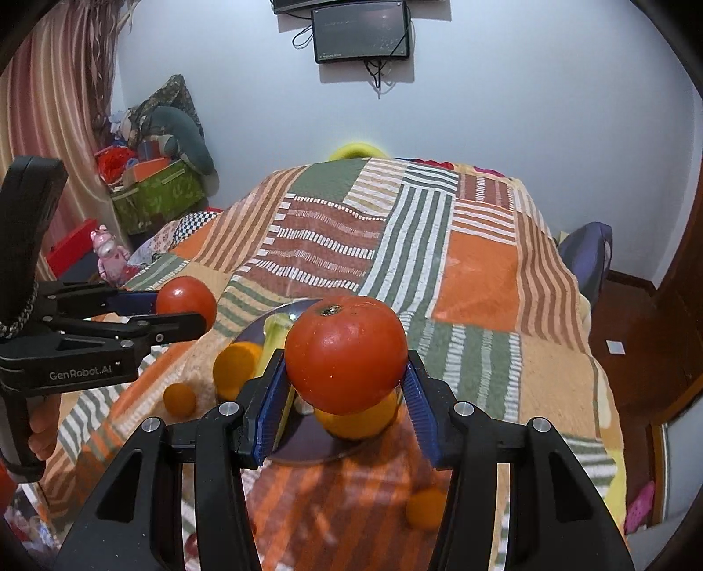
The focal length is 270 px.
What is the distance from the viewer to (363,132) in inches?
42.35

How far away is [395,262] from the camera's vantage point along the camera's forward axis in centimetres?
39.0

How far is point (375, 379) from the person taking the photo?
9.4cm

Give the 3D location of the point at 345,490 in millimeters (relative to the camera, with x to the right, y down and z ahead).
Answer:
(1, 156, 170)

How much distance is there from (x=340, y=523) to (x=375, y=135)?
1280mm

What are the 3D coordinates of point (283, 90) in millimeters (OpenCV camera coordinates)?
(-285, -943, 1001)

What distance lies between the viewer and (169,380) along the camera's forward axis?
0.875 ft

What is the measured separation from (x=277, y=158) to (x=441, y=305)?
4.137 feet

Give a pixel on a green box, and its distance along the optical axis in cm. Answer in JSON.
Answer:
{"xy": [158, 195], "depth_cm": 112.2}

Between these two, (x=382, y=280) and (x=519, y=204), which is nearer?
(x=382, y=280)

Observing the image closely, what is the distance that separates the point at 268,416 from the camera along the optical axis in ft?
0.260

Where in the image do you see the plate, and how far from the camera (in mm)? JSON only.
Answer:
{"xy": [303, 434], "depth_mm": 213}

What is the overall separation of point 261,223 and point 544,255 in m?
0.511

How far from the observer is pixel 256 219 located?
0.472m

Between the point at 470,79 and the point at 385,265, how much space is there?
102.3 cm

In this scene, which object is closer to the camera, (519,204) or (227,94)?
(519,204)

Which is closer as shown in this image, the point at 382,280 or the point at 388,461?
the point at 388,461

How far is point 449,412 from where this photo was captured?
0.241 feet

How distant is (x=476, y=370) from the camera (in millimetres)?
242

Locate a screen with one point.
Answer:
(360, 31)
